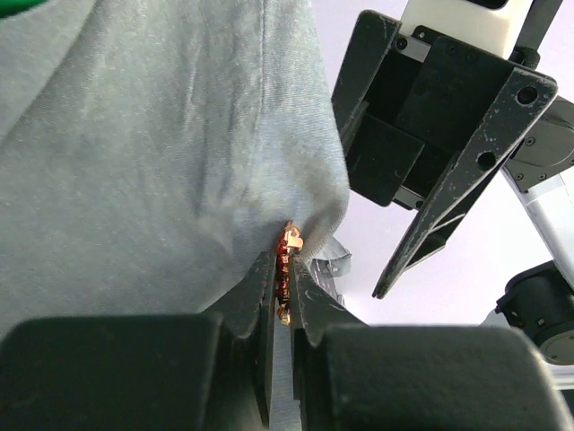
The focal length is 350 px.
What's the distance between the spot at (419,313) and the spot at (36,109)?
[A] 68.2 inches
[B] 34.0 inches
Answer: [B] 34.0 inches
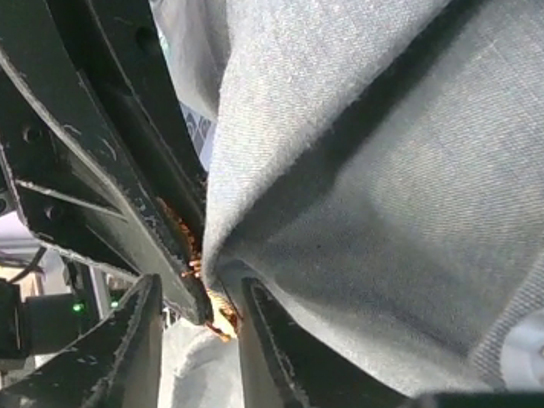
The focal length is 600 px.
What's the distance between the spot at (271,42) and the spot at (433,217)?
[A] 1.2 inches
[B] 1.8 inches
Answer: [B] 1.8 inches
